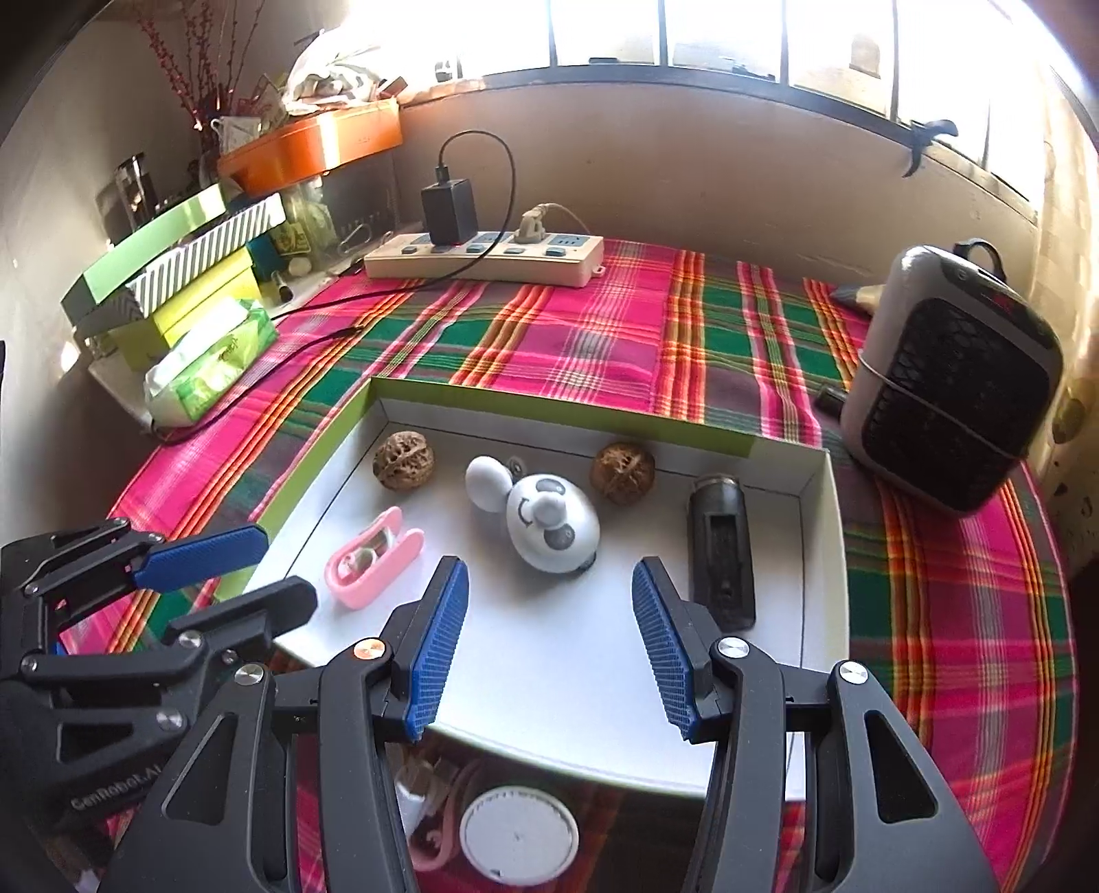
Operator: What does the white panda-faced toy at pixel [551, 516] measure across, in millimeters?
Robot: It measures about 34 millimeters.
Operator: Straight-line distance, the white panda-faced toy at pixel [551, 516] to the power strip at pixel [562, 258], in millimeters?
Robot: Looks like 261 millimeters.
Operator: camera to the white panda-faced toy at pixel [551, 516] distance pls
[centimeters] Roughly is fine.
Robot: Estimated at 17 centimeters.
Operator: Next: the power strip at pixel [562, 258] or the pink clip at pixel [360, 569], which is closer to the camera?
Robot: The pink clip is closest.
